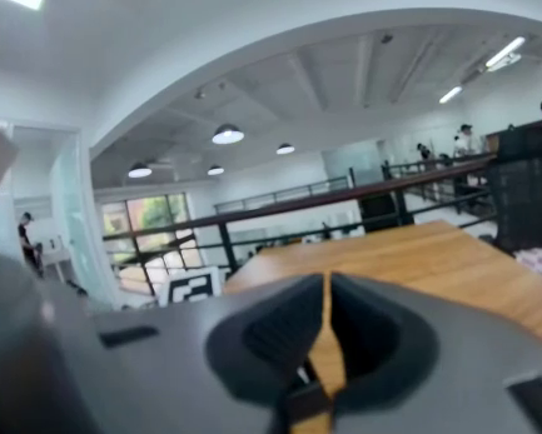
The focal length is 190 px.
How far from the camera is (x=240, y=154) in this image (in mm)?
6555

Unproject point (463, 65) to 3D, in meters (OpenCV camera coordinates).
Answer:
(4.444, -3.588, 2.018)

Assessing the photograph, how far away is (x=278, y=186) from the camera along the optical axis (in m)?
6.437

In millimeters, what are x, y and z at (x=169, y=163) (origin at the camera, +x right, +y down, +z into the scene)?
(-2829, -1349, 5040)

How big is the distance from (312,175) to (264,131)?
2.250 meters

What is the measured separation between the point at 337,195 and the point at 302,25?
3.842 ft

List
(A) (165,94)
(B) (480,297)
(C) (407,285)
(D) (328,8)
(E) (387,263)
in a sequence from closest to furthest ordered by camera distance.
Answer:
(B) (480,297)
(C) (407,285)
(E) (387,263)
(D) (328,8)
(A) (165,94)

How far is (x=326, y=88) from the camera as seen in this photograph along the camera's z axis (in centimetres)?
413.4

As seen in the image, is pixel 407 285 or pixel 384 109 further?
pixel 384 109

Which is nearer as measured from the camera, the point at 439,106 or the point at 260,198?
the point at 439,106

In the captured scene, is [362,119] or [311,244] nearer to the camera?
[311,244]

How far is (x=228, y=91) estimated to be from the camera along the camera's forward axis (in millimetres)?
3875

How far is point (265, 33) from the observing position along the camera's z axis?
37.88 inches

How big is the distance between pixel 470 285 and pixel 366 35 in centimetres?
397.3

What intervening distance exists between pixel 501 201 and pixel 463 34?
3.959 meters

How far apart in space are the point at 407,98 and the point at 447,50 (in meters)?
2.401

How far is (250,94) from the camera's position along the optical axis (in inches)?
159.57

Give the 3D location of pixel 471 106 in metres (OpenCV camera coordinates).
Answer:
(5.518, -2.985, 2.756)

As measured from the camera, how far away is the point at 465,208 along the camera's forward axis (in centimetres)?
192.5

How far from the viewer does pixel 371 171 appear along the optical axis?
208.99 inches

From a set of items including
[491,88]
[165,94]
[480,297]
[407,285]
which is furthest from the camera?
[491,88]

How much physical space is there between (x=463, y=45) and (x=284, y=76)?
4.100m

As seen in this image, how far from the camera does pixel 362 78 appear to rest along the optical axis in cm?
342.1
